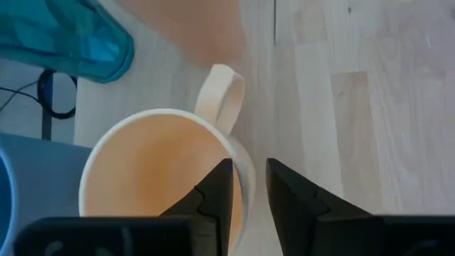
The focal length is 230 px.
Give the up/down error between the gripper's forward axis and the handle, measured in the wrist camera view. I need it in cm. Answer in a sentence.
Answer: Go 3 cm up.
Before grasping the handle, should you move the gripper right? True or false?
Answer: false
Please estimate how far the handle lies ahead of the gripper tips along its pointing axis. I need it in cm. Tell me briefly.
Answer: 2 cm in the pointing direction.
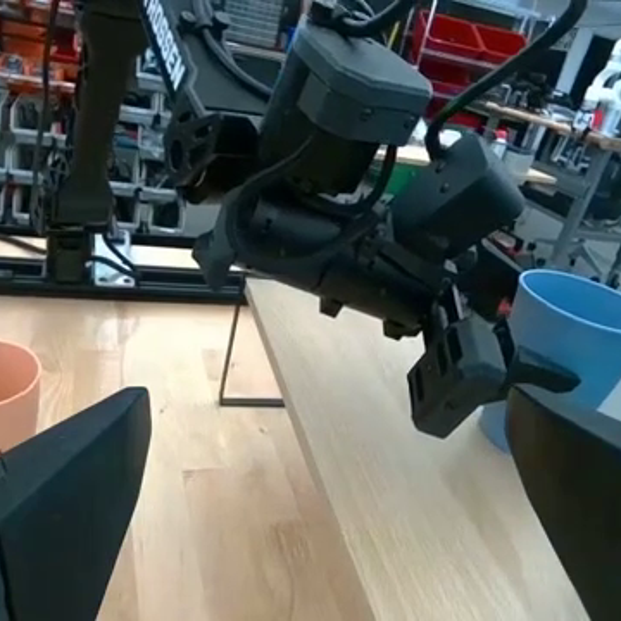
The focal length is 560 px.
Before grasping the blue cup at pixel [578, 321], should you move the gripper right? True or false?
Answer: true
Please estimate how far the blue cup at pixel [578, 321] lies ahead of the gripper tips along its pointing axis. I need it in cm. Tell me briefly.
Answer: 19 cm in the pointing direction.
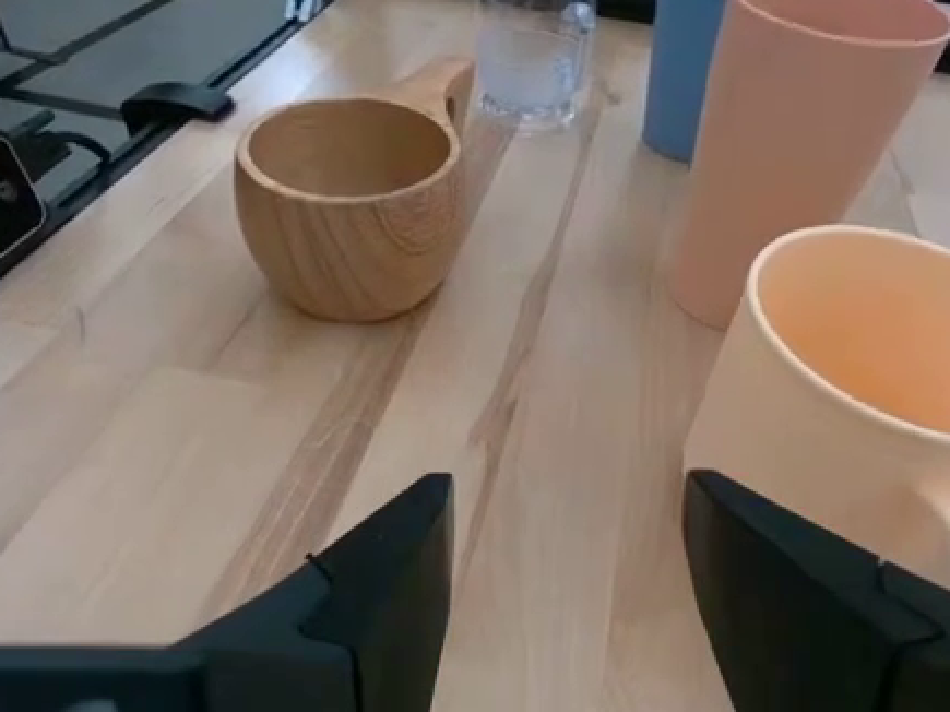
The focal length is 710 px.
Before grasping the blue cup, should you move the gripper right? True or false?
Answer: true
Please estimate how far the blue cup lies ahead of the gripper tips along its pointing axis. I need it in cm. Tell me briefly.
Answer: 34 cm in the pointing direction.
